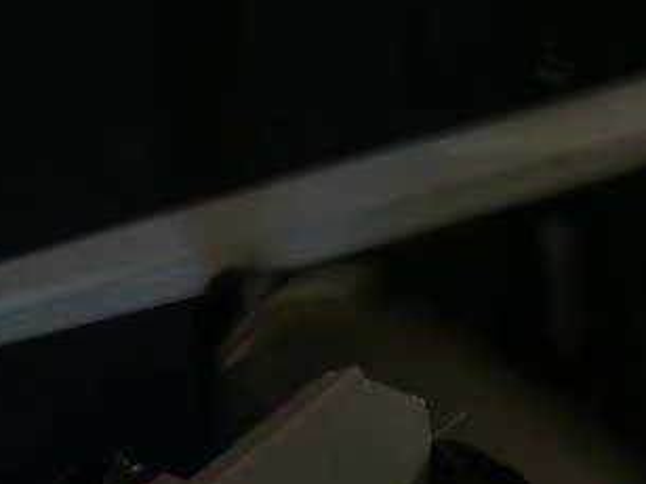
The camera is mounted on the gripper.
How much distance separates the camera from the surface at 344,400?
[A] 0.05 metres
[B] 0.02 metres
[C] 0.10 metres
C
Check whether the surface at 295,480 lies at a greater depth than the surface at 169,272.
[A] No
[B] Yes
A
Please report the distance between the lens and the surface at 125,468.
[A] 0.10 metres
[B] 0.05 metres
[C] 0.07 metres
A
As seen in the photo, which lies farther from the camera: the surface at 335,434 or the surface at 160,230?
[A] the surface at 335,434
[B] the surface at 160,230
B
